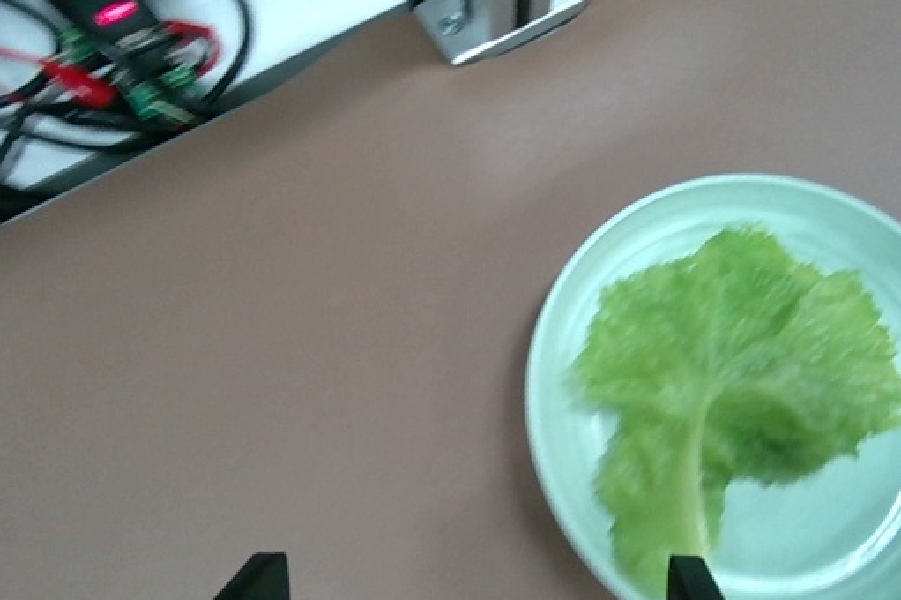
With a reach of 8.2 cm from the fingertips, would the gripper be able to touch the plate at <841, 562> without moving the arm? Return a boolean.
False

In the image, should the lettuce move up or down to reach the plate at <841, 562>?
down

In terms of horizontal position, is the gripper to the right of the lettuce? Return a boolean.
False

